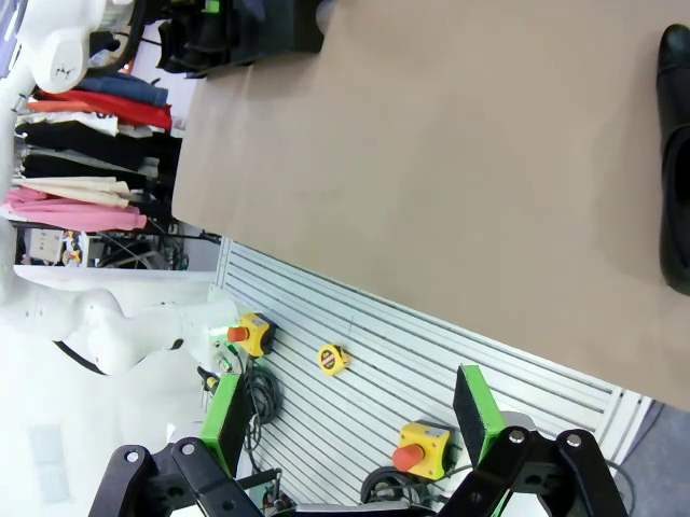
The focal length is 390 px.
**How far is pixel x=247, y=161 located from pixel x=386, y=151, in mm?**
They're about 346 mm apart.

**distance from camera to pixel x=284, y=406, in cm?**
The depth is 87.8 cm.

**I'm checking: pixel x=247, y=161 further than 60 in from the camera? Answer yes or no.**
No.

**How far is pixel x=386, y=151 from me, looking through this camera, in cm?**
About 52.9 cm from the camera.

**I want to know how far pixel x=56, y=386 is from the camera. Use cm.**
Around 152.4 cm.

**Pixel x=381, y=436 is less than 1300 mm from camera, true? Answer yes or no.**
Yes.

